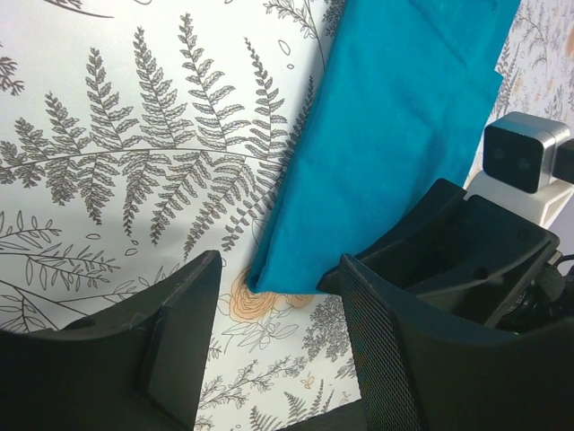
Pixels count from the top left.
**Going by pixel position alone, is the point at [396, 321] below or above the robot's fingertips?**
Below

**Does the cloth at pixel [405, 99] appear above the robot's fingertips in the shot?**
Yes

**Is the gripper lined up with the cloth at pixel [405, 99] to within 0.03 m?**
No

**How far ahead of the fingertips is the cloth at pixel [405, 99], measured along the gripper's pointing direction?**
~4.5 in

